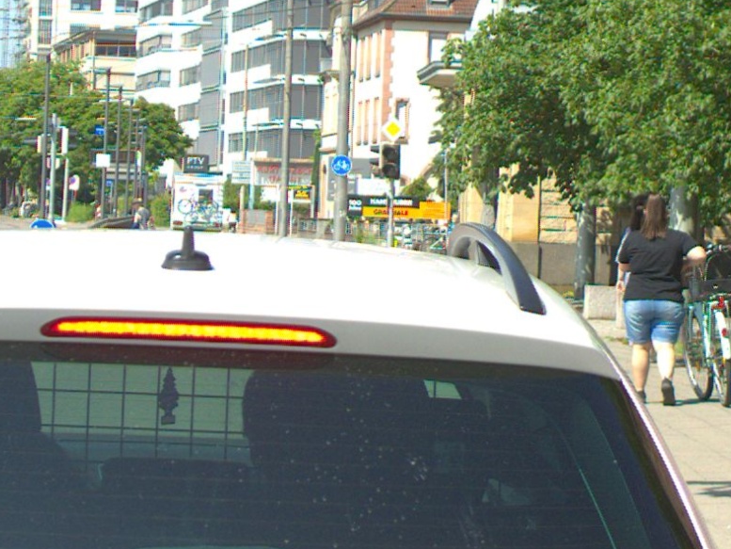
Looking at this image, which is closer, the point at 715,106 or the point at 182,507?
the point at 182,507

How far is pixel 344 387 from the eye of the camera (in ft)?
12.9

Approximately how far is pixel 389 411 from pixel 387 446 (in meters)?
0.11

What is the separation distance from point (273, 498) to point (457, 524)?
250mm

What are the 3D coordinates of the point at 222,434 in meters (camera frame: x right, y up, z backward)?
(-0.17, -0.19, -3.81)

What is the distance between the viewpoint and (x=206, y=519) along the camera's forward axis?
3.78 metres

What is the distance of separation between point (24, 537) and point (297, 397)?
50 cm

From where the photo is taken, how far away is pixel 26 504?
378 cm

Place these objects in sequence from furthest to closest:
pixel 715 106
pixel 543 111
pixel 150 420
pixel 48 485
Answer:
pixel 543 111 > pixel 715 106 > pixel 150 420 > pixel 48 485

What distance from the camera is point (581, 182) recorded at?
194 feet

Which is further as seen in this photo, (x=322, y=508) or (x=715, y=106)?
(x=715, y=106)

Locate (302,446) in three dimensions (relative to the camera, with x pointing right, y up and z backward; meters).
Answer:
(-0.07, -0.20, -3.73)

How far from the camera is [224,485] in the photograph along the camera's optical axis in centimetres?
376

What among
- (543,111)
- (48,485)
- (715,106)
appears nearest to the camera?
(48,485)

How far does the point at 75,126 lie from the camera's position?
69219 millimetres

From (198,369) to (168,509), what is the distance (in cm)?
20

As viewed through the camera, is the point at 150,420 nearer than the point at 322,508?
No

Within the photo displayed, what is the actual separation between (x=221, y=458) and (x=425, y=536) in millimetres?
297

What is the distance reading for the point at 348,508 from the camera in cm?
377

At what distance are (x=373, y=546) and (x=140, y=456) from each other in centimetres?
35

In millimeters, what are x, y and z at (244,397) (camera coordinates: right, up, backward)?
(-146, -148, -3885)

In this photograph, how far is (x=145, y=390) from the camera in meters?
3.71

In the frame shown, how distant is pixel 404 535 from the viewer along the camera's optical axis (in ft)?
12.2
